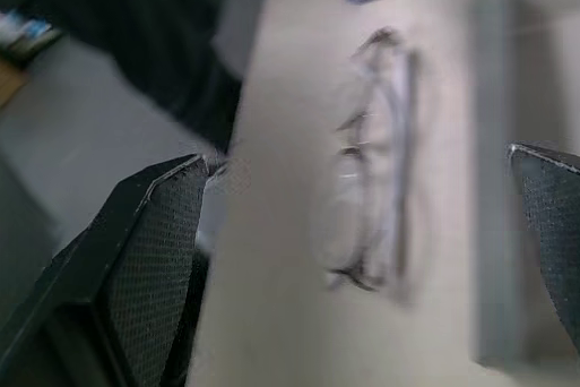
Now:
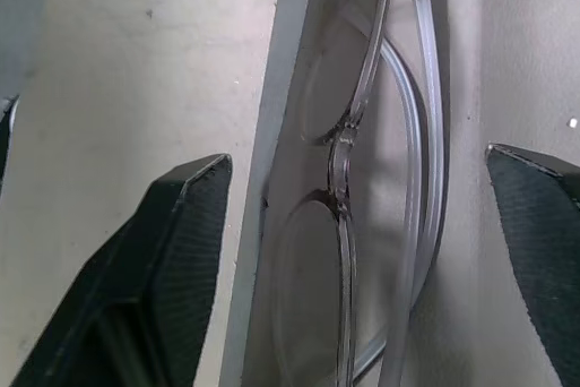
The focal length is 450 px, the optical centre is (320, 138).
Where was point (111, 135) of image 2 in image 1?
[312, 179]
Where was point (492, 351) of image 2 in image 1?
out of view
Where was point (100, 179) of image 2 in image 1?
[306, 212]
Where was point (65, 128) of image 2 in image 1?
[268, 180]
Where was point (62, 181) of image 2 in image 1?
[271, 219]
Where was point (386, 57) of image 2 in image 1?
moved
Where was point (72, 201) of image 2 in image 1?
[282, 233]
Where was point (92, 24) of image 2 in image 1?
[283, 105]
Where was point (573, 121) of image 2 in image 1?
out of view
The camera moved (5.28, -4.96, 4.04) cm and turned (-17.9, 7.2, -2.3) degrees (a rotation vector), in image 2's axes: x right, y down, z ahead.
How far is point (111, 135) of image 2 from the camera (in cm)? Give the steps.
In image 1: (312, 179)
Lens distortion: small
Corrected for the turn = (312, 179) rotated by (17.9, -7.2, 2.3) degrees = (255, 35)
Parallax in x = 255 - 111 = 144 px
Pixels from centre = 255 - 320 = -65 px
Depth = (focal length × move right - pixels from centre × move ahead) / parallax = (450 × 5.28 - (-65) × 4.04) / 144 = (2376 - (-262.6)) / 144 = 2638.6 / 144 = 18.3 cm
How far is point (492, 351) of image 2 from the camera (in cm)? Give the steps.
In image 1: out of view, so can't triangulate
Estimated depth ≈ 10.9 cm
